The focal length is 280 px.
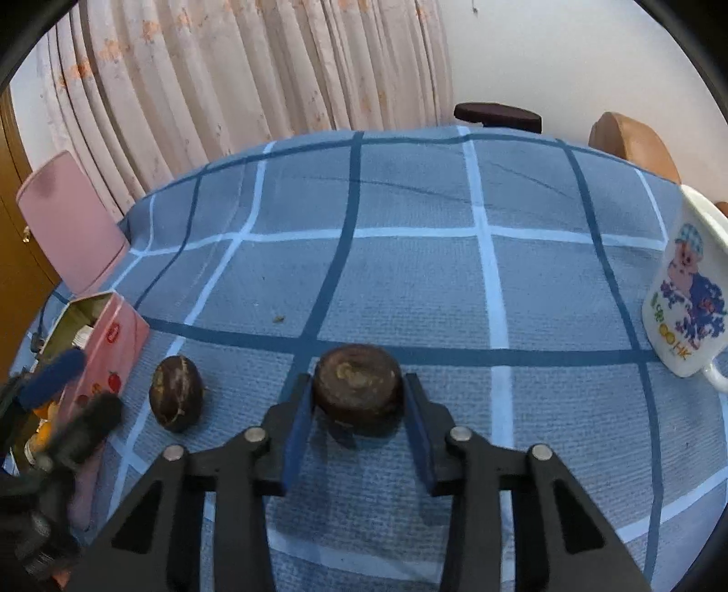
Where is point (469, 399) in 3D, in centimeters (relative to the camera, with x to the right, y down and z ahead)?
(5.3, 4.0, 11.7)

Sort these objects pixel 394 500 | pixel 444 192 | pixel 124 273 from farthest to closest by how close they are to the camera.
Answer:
pixel 124 273, pixel 444 192, pixel 394 500

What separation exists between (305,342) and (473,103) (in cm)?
217.3

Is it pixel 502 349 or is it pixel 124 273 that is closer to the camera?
pixel 502 349

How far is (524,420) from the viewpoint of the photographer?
0.103 metres

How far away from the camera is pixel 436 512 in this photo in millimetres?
88

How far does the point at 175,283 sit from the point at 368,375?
0.220 meters

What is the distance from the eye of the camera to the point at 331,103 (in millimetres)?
1075

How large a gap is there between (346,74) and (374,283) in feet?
4.911

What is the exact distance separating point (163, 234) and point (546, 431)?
43.6 cm

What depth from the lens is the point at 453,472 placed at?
0.064 m

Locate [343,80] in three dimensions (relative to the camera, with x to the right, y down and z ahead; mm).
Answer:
(-61, -1187, 1066)

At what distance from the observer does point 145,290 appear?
0.787 ft

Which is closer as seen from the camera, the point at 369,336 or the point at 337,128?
the point at 369,336

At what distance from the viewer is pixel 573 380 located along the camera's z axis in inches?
4.24

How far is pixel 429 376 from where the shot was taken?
0.423 ft

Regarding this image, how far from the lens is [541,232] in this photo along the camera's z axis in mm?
172

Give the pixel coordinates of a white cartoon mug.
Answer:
(686,296)

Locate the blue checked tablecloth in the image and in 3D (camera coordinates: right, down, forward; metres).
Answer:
[409,283], at (0.034, -0.018, 0.171)
